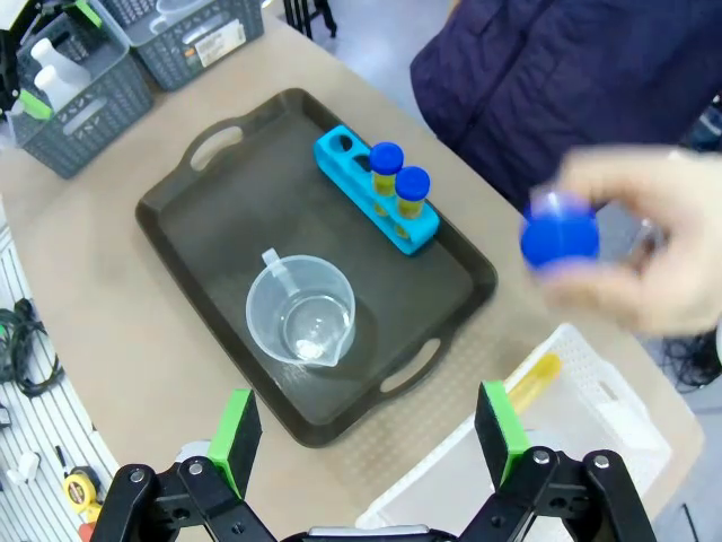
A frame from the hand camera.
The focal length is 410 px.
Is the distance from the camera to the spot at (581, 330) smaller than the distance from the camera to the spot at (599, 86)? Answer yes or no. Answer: No.
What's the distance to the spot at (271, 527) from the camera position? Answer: In this image, the depth of the spot at (271, 527) is roughly 39.5 cm.
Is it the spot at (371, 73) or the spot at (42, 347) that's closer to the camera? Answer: Checking the spot at (371, 73) against the spot at (42, 347), the one with less depth is the spot at (42, 347).
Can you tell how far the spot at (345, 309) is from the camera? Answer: The spot at (345, 309) has a depth from the camera of 45.4 cm.
